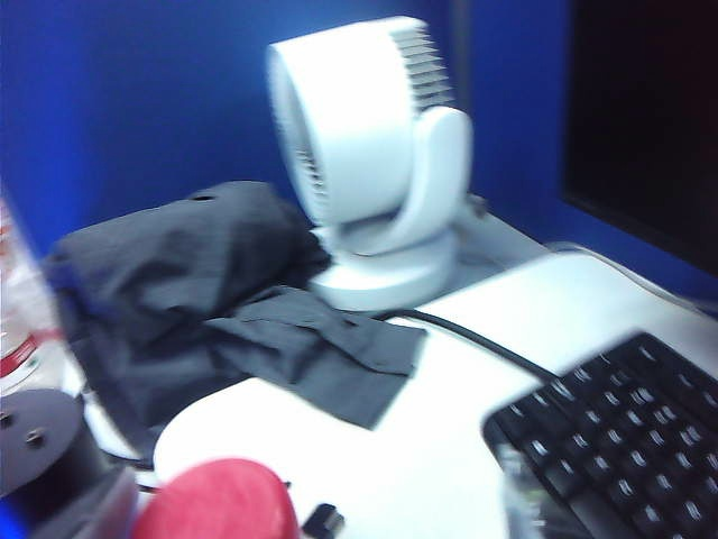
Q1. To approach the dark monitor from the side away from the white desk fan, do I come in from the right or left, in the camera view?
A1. right

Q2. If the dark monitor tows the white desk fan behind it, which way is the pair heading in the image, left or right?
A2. right

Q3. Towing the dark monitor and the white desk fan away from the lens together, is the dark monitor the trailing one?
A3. yes

